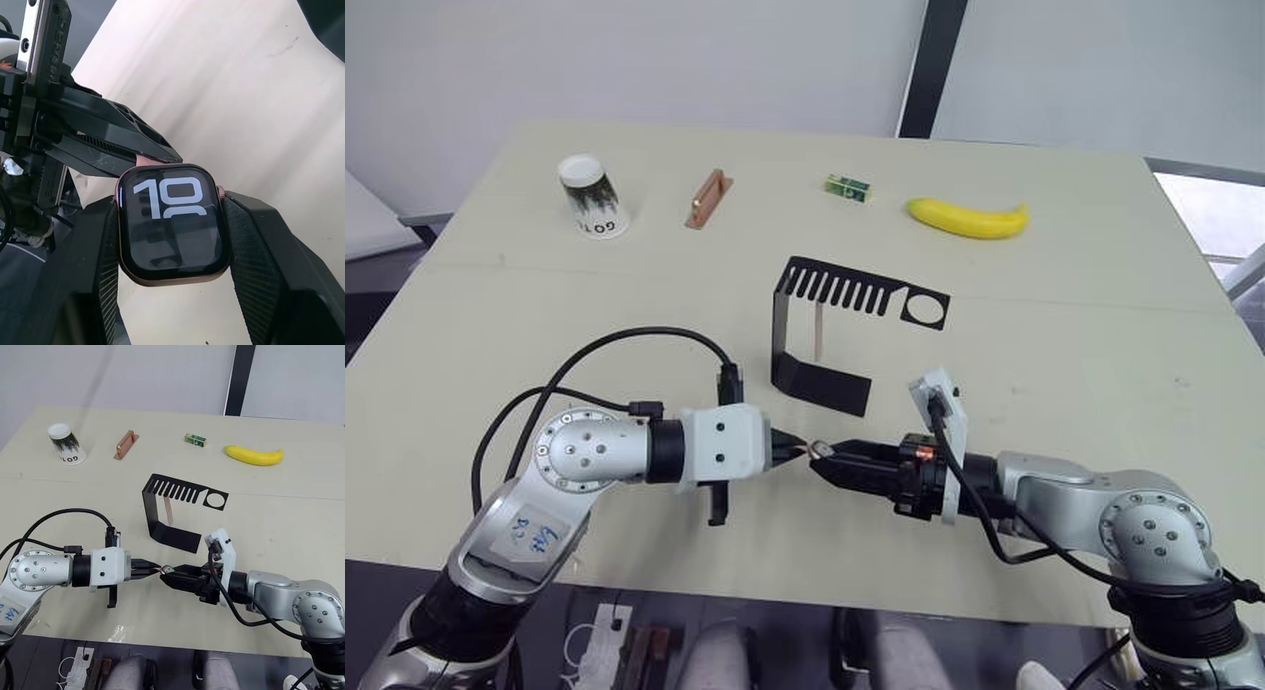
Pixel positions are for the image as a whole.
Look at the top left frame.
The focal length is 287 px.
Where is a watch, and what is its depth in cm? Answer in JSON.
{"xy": [172, 225], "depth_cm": 8.9}
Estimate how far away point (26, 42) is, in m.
0.129
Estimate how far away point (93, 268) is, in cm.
6.1
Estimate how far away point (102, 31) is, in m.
0.570
